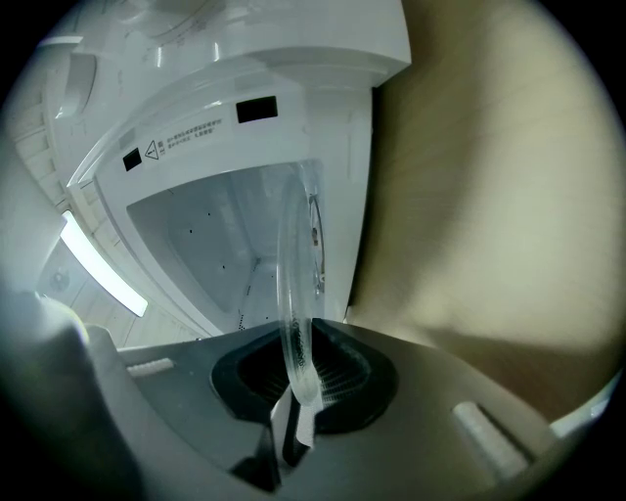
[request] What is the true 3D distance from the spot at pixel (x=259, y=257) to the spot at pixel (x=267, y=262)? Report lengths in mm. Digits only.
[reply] 31
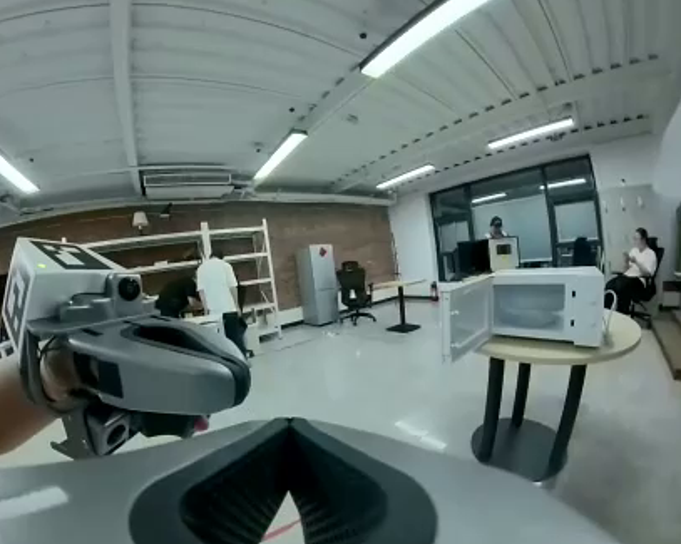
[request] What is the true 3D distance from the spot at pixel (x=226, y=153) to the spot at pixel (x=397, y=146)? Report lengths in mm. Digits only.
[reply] 2829
